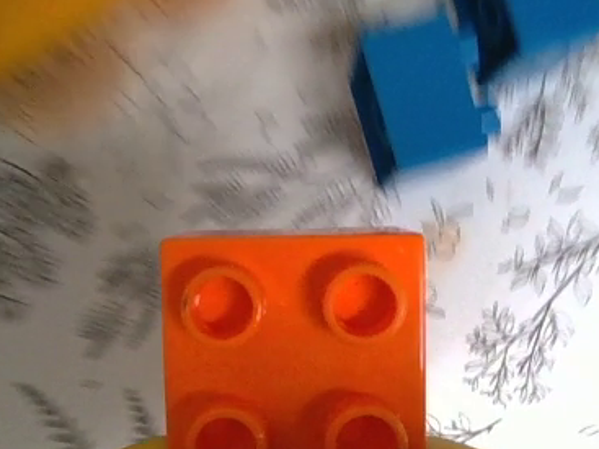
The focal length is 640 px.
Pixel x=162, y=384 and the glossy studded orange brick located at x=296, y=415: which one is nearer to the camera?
The glossy studded orange brick located at x=296, y=415
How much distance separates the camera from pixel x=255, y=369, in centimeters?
7.5 centimeters
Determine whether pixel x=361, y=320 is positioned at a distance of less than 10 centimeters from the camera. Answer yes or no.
Yes
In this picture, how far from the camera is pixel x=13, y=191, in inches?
6.4 inches
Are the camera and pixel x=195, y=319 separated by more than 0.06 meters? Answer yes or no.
Yes
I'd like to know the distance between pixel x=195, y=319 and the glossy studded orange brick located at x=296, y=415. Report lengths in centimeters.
1.7 centimeters
